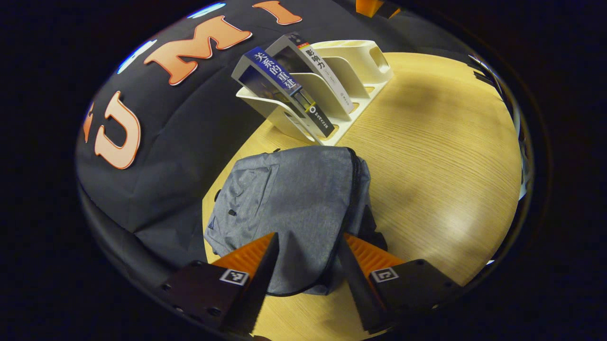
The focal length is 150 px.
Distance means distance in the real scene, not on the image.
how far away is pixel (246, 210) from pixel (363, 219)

Approximately 223mm.

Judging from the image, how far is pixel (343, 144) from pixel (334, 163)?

Approximately 97mm.

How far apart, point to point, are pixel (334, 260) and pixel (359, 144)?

Approximately 215mm.

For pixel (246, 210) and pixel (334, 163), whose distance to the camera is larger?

Pixel (246, 210).

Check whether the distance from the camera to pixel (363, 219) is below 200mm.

Yes.

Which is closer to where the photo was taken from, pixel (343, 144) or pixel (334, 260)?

Pixel (334, 260).

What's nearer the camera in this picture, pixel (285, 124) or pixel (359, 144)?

Pixel (359, 144).

